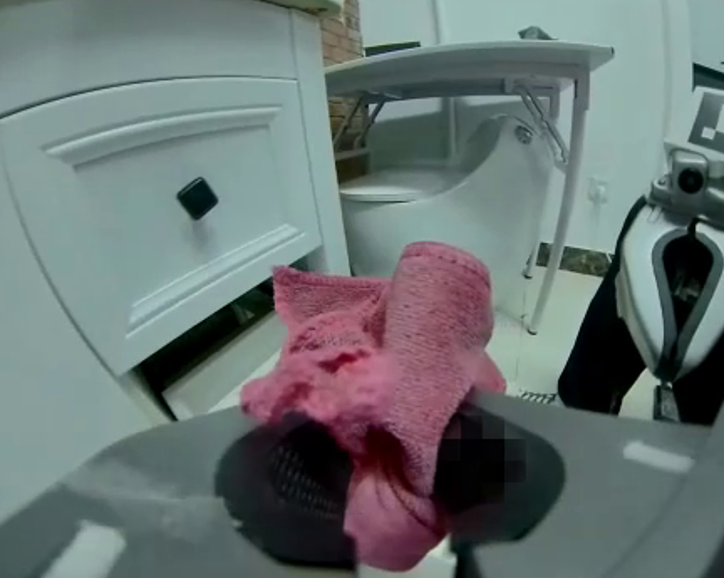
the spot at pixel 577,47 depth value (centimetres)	22.4
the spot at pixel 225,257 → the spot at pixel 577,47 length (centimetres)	63.3
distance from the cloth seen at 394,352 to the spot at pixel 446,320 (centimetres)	1.8
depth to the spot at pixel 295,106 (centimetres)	25.2
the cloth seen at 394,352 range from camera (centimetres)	7.2
